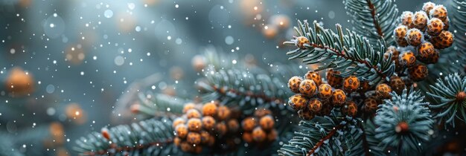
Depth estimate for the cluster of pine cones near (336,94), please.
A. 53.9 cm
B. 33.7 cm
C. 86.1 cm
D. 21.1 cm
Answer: A
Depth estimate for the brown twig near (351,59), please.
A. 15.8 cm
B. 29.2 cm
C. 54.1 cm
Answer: C
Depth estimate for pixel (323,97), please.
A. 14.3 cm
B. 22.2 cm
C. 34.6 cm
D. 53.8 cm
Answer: D
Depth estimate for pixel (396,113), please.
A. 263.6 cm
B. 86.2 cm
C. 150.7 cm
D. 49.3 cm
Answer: D
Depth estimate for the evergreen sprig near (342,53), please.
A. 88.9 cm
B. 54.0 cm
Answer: B
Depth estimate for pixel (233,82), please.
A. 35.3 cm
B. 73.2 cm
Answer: B
